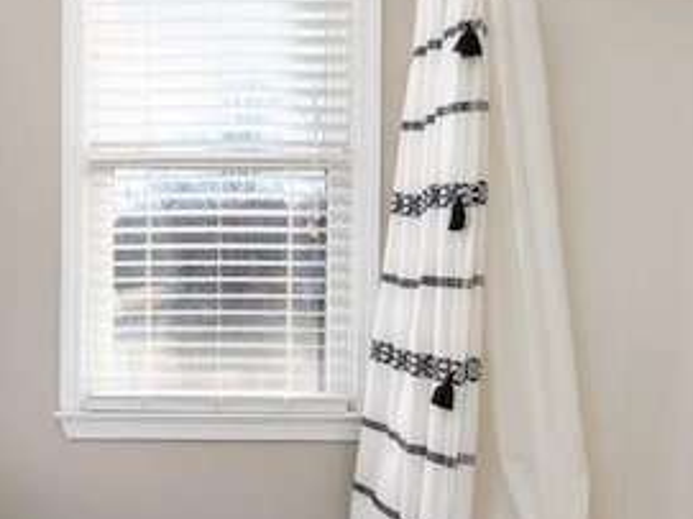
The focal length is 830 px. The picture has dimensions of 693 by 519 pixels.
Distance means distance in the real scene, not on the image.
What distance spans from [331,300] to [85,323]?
2.14 ft

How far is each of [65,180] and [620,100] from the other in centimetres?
144

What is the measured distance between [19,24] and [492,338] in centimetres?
143

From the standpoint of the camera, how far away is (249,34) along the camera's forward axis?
7.17 feet

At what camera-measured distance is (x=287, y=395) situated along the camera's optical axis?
2.15 meters

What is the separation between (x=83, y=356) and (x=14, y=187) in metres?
0.48

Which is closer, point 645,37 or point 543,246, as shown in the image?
point 543,246

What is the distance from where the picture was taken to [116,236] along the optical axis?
213 centimetres

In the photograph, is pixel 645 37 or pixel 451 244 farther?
pixel 645 37

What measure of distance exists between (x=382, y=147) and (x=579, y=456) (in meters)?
0.90

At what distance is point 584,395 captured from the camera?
2.25 m

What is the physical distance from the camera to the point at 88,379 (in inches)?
82.4

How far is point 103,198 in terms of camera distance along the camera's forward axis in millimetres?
2126

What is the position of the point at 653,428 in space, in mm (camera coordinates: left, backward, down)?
(-769, -2259, 440)

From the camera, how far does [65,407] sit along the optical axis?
6.78 feet

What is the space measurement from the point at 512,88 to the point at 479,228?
32 cm

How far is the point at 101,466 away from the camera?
2.08m

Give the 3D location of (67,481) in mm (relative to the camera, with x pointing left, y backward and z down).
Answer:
(738, -2067, 591)

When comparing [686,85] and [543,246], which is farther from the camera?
[686,85]

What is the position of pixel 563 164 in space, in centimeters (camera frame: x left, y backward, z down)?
(-54, -227, -23)

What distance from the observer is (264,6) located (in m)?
2.20
